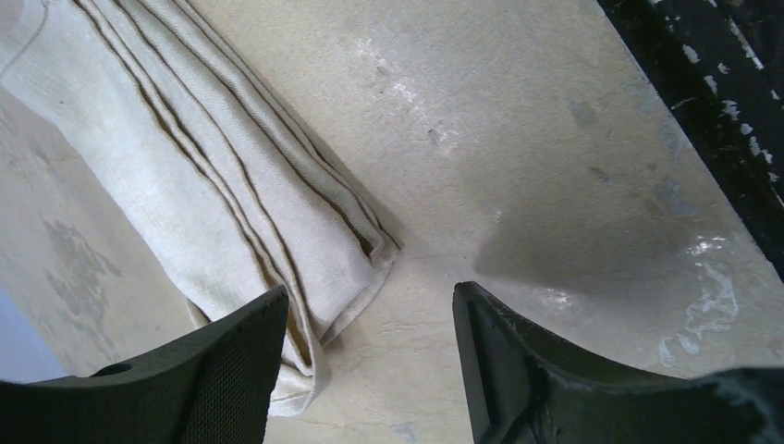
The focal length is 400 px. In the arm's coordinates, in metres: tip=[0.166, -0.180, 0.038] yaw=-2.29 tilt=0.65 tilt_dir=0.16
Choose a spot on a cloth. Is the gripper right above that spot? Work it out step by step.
Cloth: at (251, 221)
Going straight down, the gripper lands at: (414, 259)
Gap right in the picture ≈ -0.085 m
Gap up in the picture ≈ 0.003 m
Picture right, in the arm's axes = (cos(yaw), sin(yaw)) = (cos(-2.29), sin(-2.29)) = (-0.659, -0.752)
Picture up, in the arm's axes = (-sin(yaw), cos(yaw)) = (0.752, -0.659)
Move = gap right × picture right + gap up × picture up = -0.085 × (-0.659, -0.752) + 0.003 × (0.752, -0.659) = (0.058, 0.062) m
Goal = tip + move = (0.166, -0.180) + (0.058, 0.062) = (0.224, -0.118) m
Length of the move = √(0.058² + 0.062²) = 0.085 m
Lined up (within 0.02 m)? 0.085 ≥ 0.02, so no
